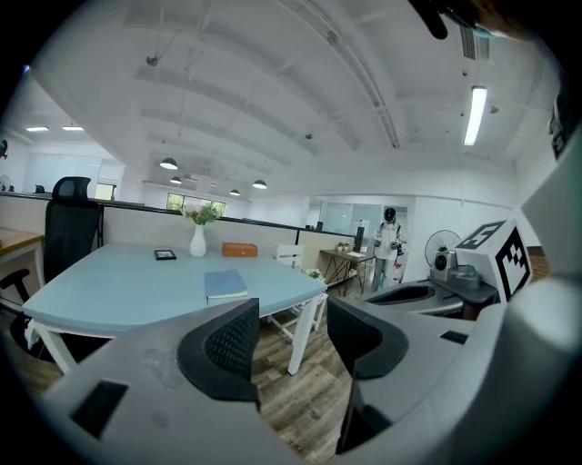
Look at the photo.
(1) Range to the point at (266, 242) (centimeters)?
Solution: About 135 centimeters
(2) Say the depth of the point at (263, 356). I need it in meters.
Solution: About 0.84 meters
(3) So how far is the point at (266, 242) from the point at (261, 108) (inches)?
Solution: About 129 inches
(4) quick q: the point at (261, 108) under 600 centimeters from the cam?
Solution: Yes
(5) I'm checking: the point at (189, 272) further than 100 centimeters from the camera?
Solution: No
